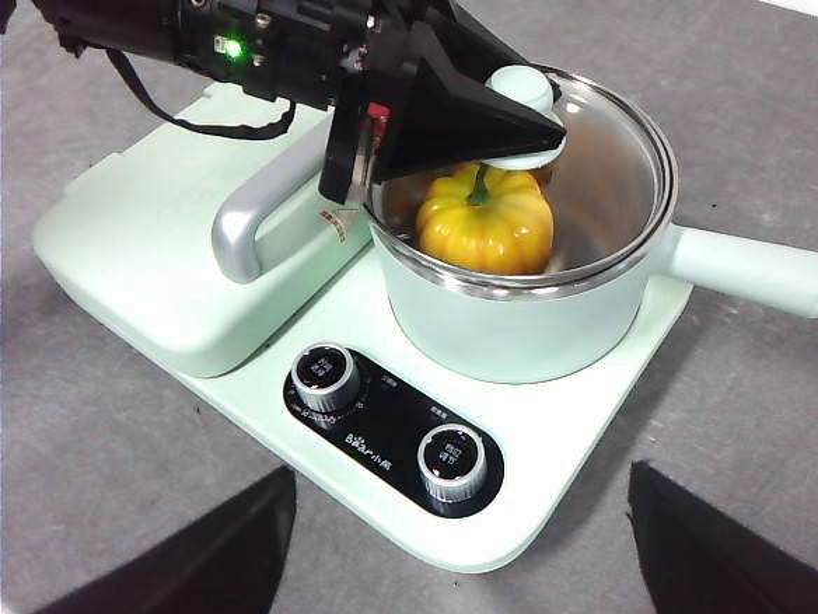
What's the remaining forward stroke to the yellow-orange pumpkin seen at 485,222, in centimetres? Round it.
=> 24 centimetres.
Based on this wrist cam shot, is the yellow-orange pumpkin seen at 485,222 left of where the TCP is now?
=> No.
